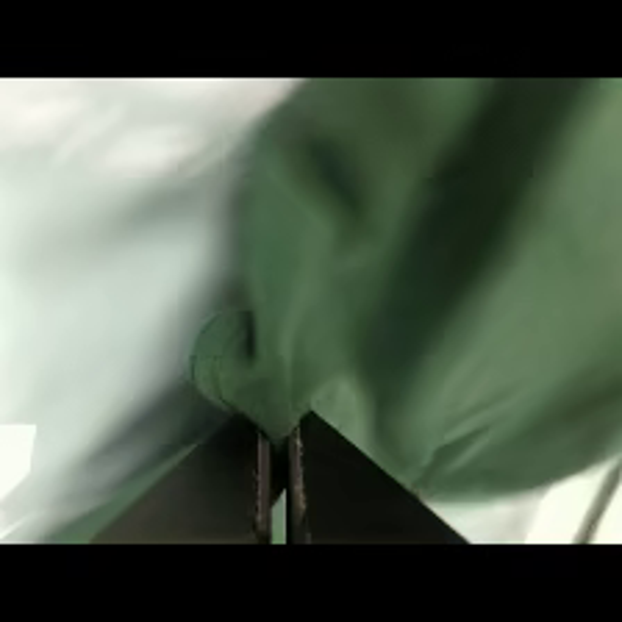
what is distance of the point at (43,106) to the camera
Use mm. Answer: 160mm.
